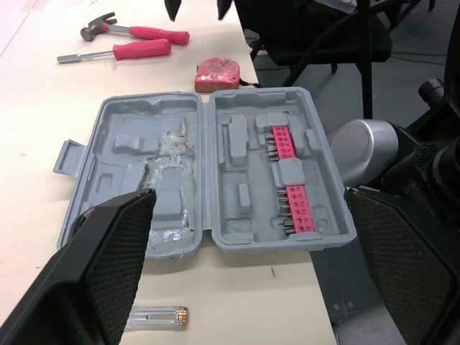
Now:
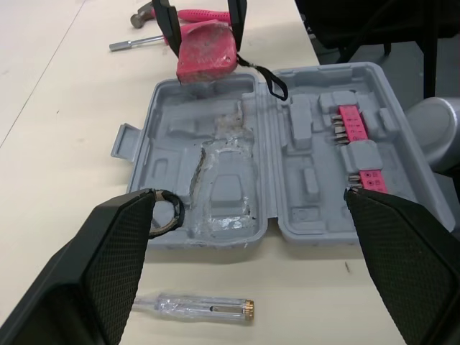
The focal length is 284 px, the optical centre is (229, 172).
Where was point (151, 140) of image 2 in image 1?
[96, 156]
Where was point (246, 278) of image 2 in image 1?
[183, 286]
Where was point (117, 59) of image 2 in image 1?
[65, 72]
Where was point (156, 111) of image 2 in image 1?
[102, 126]
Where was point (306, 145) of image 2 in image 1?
[242, 162]
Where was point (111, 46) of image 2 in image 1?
[59, 58]
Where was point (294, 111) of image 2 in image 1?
[232, 130]
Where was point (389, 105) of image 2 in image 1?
[314, 127]
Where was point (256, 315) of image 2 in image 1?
[190, 320]
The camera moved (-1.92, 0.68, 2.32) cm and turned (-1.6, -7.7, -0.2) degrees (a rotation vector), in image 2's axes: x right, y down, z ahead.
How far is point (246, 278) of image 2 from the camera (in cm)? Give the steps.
In image 1: (183, 286)
Lens distortion: small
With the camera's turn undone = (183, 286) rotated by (1.6, 7.7, 0.2) degrees = (221, 275)
Parallax in x = 221 − 246 = -25 px
Pixels from centre = 221 − 229 = -8 px
Depth = (focal length × move right − pixels from centre × move ahead) ÷ parallax = (284 × (-1.92) − (-8) × 2.32) ÷ (-25) = (-545.28 − (-18.56)) ÷ (-25) = -526.72 ÷ (-25) = 21.1 cm
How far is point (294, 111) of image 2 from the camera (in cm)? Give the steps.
In image 1: (232, 130)
Lens distortion: small
With the camera's turn undone = (232, 130) rotated by (1.6, 7.7, 0.2) degrees = (271, 121)
Parallax in x = 271 − 294 = -23 px
Pixels from centre = 271 − 229 = 42 px
Depth = (focal length × move right − pixels from centre × move ahead) ÷ parallax = (284 × (-1.92) − 42 × 2.32) ÷ (-23) = (-545.28 − 97.44) ÷ (-23) = -642.72 ÷ (-23) = 27.9 cm
